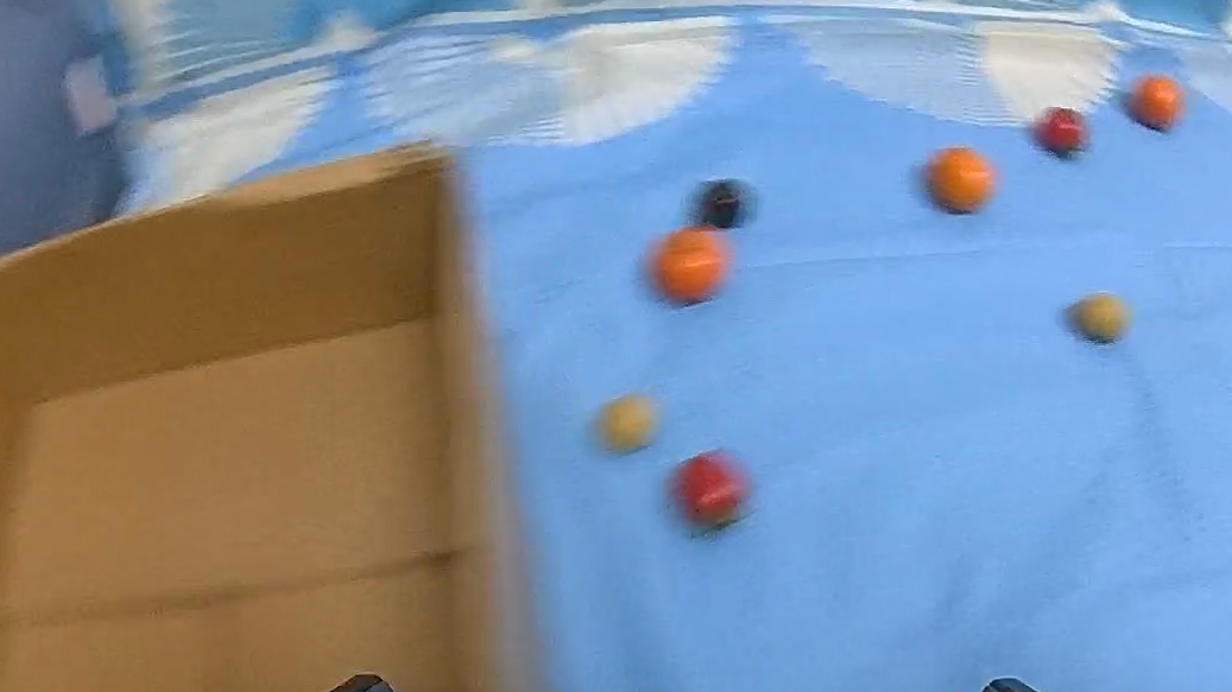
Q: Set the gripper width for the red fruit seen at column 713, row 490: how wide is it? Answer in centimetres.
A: approximately 3.2 cm
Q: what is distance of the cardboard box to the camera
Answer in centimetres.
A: approximately 39.7 cm
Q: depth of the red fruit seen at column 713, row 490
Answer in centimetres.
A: approximately 38.7 cm
